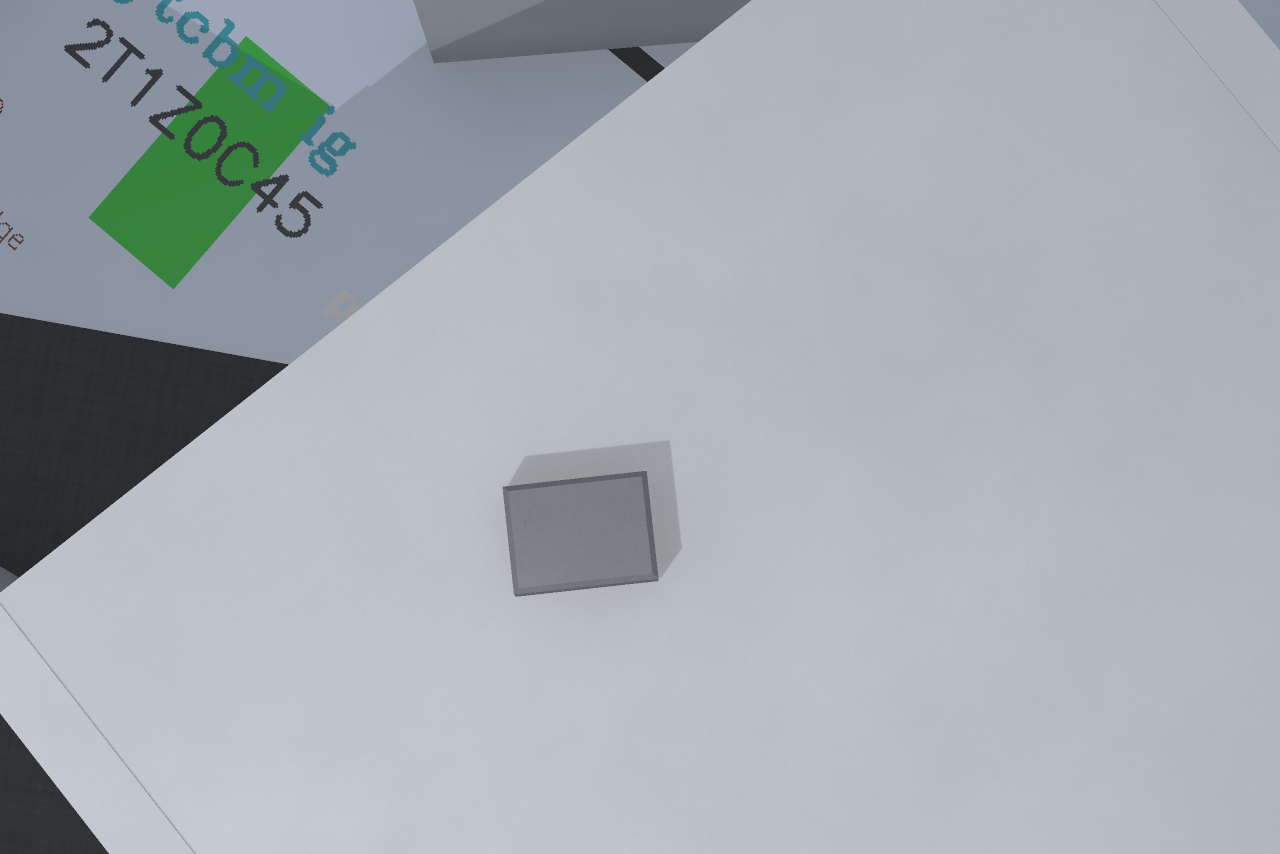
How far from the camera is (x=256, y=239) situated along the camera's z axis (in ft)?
3.475

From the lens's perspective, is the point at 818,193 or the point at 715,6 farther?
the point at 715,6

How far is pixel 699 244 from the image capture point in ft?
2.603

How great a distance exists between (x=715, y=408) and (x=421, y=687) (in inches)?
3.75

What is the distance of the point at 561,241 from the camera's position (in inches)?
31.25

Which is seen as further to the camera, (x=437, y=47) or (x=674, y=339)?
(x=437, y=47)

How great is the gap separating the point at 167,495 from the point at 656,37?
318mm

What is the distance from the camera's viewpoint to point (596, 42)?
1.050 metres

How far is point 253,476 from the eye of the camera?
0.789 m

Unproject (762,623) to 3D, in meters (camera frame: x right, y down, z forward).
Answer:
(0.029, 0.046, 0.784)

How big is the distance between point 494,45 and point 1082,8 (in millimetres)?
288

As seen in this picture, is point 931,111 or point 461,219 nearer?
point 931,111

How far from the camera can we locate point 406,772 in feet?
2.564

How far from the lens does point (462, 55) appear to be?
1.053 metres

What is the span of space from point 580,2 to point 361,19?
101 millimetres

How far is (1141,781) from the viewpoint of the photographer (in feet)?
2.559

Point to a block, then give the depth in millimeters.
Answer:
[580,533], 774 millimeters

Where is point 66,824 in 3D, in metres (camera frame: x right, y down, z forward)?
(-0.179, 0.124, 1.040)
